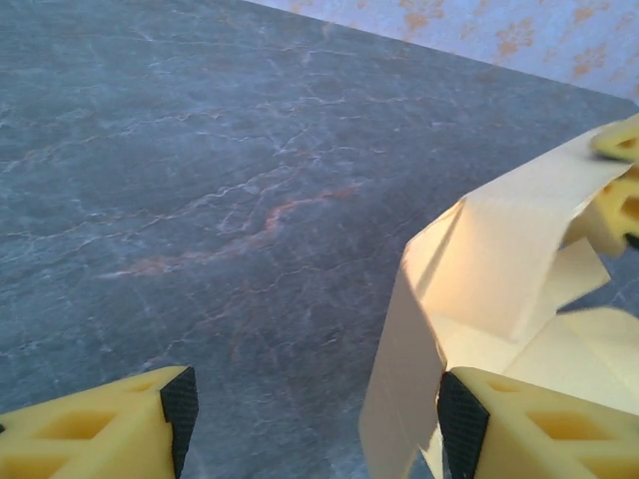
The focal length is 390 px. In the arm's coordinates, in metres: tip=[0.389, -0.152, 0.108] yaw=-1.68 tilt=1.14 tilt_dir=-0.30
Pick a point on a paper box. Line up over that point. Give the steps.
Paper box: pixel (484, 279)
Where the gripper would land: (238, 453)
Error right in the image ≈ 0.059 m
Error up in the image ≈ 0.041 m
Image right, in the arm's axes = (cos(yaw), sin(yaw)) = (cos(-1.68), sin(-1.68)) = (-0.109, -0.994)
Image up, in the arm's axes = (-sin(yaw), cos(yaw)) = (0.994, -0.109)
Move = error right × image right + error up × image up = 0.059 × (-0.109, -0.994) + 0.041 × (0.994, -0.109) = (0.034, -0.063) m
New position = tip + move = (0.389, -0.152) + (0.034, -0.063) = (0.423, -0.215) m
Distance to move = √(0.034² + (-0.063)²) = 0.072 m
Lined up before moving (within 0.02 m)? 0.072 ≥ 0.02, so no
